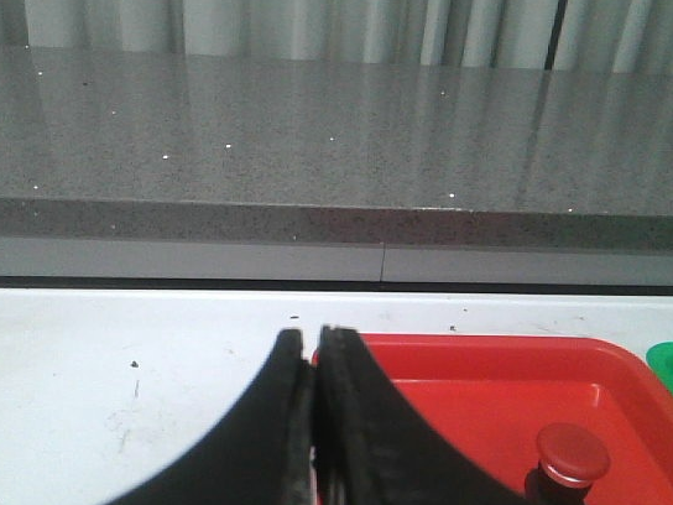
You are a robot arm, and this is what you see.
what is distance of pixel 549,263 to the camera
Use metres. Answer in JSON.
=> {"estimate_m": 0.614}
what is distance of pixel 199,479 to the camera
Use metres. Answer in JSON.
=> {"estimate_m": 0.069}
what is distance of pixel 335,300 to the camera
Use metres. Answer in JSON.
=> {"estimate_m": 0.594}
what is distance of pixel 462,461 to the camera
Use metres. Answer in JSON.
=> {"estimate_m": 0.076}
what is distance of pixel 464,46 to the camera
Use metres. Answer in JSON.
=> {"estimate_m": 1.149}
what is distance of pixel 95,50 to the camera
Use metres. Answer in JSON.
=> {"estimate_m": 1.101}
